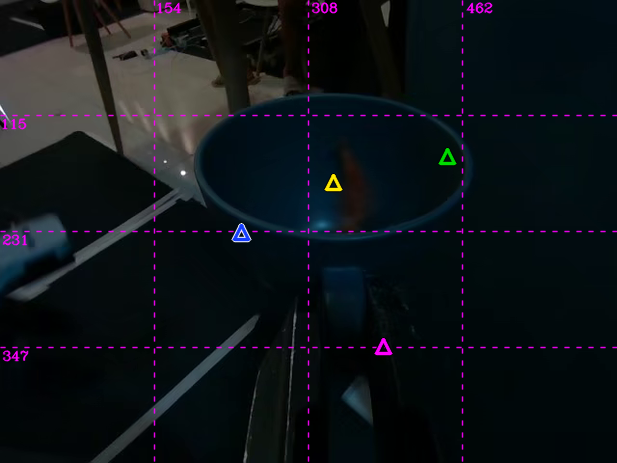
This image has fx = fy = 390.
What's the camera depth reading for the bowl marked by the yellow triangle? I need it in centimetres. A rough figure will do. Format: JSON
{"estimate_cm": 18}
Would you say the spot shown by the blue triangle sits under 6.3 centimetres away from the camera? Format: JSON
{"estimate": false}
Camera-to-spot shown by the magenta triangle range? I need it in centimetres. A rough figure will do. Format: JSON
{"estimate_cm": 8}
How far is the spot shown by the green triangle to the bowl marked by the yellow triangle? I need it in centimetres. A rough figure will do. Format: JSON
{"estimate_cm": 6}
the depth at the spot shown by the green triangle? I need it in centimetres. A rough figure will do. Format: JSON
{"estimate_cm": 13}
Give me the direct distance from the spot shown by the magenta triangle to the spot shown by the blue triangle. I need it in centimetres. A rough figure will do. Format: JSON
{"estimate_cm": 5}
